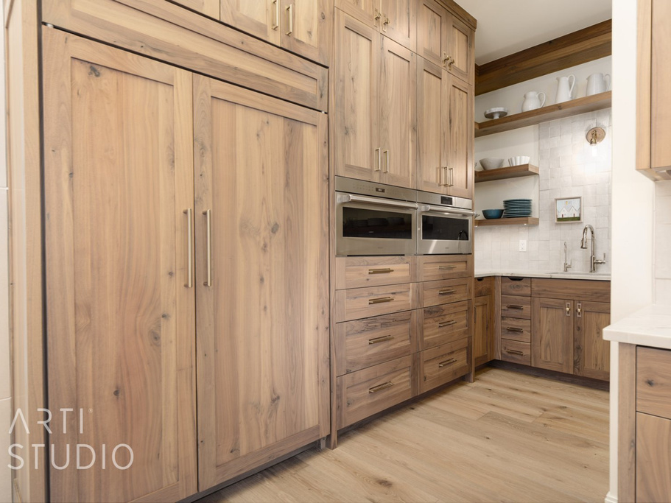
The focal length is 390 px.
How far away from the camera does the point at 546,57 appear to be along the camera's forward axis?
11.4 ft

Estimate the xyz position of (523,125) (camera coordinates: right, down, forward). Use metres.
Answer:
(1.86, -1.25, 3.78)

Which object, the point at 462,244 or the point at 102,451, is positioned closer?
the point at 102,451

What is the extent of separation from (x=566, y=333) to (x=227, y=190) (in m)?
2.84

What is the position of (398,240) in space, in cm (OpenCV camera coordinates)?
(40, -7, 246)

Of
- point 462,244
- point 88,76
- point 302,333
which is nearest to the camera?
point 88,76

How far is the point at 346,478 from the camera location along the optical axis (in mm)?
1833

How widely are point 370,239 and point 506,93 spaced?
2.81 m

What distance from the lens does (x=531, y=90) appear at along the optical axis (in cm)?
378

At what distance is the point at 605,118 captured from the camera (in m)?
3.34

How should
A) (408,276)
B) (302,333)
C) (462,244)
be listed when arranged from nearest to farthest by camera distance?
(302,333) < (408,276) < (462,244)

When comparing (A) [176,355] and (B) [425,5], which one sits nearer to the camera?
(A) [176,355]

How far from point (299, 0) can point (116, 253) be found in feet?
4.79

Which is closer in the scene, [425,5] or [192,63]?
[192,63]

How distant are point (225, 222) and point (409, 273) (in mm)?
1329

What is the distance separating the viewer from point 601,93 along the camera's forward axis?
3.08m

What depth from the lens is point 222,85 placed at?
1.63m

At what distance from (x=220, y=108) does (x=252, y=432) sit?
1401mm

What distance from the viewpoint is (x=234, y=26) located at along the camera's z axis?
5.45ft

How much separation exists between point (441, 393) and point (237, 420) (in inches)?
68.9

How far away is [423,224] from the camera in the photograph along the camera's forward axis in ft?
8.76

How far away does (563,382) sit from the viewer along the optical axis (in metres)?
3.10

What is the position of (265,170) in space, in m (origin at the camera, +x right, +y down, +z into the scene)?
(-0.32, -0.37, 1.79)
